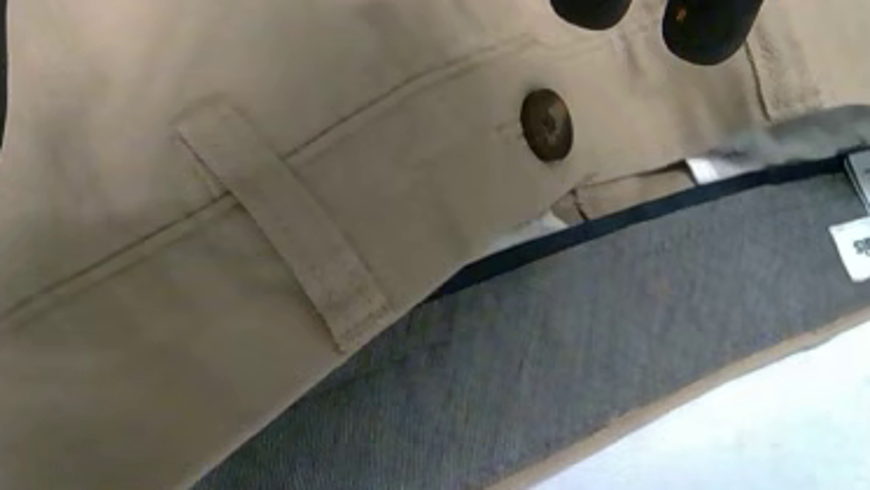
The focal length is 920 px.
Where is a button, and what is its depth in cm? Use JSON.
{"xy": [546, 124], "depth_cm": 22.4}
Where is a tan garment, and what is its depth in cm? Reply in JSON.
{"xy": [267, 141], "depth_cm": 18.6}
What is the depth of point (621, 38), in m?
0.255
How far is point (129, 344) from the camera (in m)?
0.157
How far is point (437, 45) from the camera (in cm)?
22.0
